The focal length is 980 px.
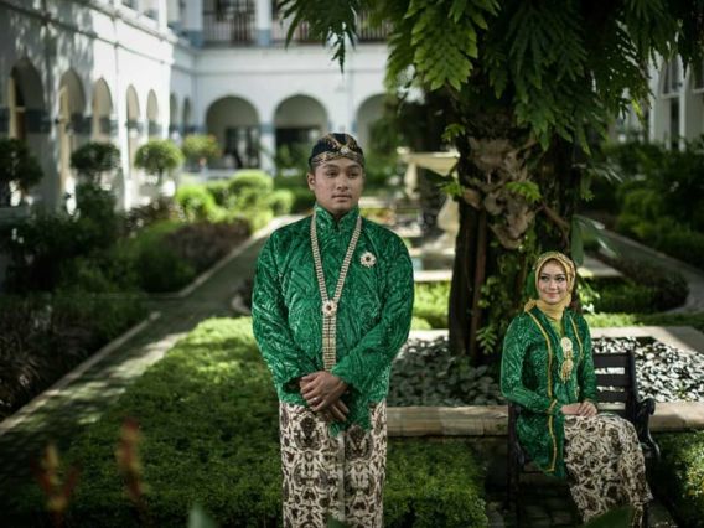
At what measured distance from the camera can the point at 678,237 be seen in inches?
528

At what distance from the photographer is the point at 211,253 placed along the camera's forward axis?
14847 millimetres

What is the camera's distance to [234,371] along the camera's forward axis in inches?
276

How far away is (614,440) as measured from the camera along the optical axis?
3.91 metres

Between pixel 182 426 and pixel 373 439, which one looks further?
pixel 182 426

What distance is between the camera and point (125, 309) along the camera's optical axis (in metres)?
10.0

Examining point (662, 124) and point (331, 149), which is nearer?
point (331, 149)

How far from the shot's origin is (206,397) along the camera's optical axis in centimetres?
626

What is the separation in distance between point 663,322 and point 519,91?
12.8ft

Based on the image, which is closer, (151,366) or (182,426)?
(182,426)

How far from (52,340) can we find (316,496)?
5.42 meters

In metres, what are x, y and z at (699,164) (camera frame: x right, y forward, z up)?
(5.04, 14.10, 1.45)

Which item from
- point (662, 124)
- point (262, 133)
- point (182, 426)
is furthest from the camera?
point (262, 133)

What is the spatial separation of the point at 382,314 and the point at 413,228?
611 inches

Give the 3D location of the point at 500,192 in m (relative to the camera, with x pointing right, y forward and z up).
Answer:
(0.88, 5.81, 0.42)

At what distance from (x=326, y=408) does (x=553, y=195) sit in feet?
10.4

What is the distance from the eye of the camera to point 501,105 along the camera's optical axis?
18.8 feet

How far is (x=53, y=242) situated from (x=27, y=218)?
600mm

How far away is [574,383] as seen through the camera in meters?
4.10

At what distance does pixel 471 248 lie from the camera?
6122 millimetres

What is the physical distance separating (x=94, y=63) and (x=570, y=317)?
614 inches

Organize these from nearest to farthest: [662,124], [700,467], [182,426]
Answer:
[700,467], [182,426], [662,124]

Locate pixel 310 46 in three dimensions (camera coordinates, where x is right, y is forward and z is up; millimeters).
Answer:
(-1237, 29163, 6486)
